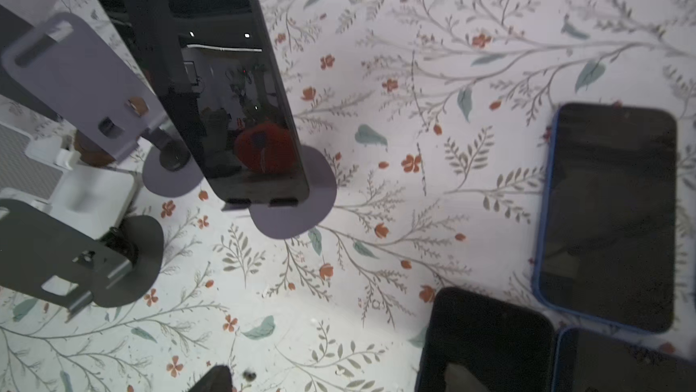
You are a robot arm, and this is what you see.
Cutting the photo along a vertical line between the black phone @ 494,335 and the blue-edged phone @ 611,215, which half, right or left, would the black phone @ 494,335 end up in?
left
Reading the photo row by row from the bottom, which of the black phone @ 494,335 or the blue-edged phone @ 611,215 would you reach first?
the black phone
If I flick the blue-edged phone @ 611,215 sideways toward whichever left-or-right border of the image is farthest, does it go left or right?
left
